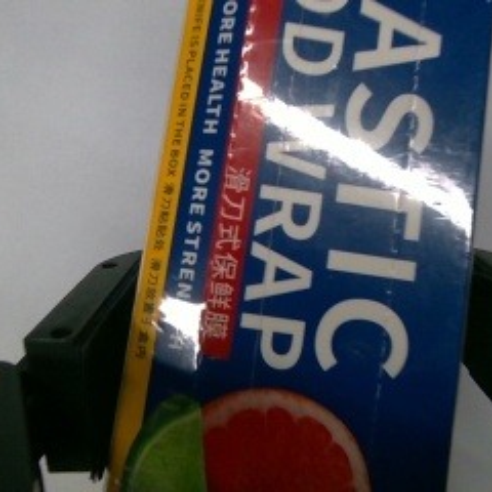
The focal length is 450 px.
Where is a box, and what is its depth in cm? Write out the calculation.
Location: (294, 343)
Endpoints: (149, 230), (470, 261)
Span in the image = √((470 − 149)² + (261 − 230)²) = 322 px
Actual span ≈ 5.0 cm
Distance from the camera = focal length × actual span / span in the image = 450 × 5.0 / 322 = 7.0 cm
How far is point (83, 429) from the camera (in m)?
0.064
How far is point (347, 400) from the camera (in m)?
0.066
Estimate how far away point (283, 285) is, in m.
0.068
